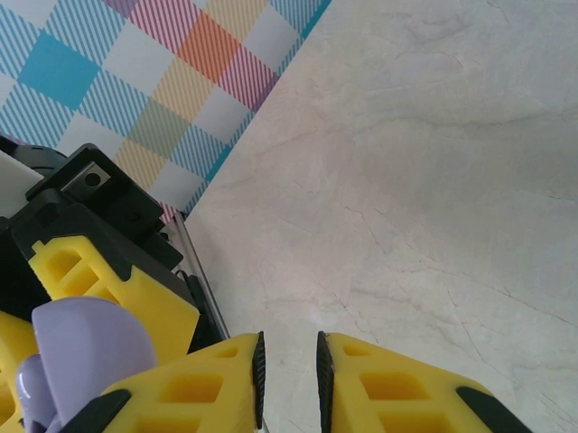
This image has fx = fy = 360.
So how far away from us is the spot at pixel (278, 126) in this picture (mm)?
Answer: 591mm
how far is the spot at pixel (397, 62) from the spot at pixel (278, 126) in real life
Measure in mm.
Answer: 217mm
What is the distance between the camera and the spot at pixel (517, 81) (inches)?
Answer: 12.4in
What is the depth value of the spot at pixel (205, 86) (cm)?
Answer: 66.7cm
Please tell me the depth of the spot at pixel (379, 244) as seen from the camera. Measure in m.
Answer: 0.356m
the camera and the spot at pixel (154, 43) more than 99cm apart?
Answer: Nope
